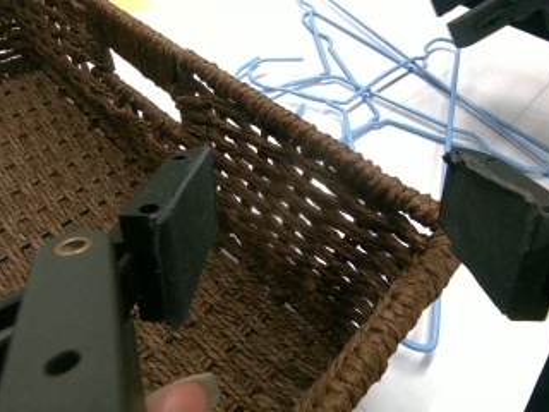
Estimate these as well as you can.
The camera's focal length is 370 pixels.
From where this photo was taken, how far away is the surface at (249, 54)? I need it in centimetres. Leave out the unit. 39.9
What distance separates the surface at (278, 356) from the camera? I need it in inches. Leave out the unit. 7.7
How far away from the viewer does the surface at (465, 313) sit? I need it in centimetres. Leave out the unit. 22.3
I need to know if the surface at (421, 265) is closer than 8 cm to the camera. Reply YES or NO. NO.
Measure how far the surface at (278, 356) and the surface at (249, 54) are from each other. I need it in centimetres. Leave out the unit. 31.5
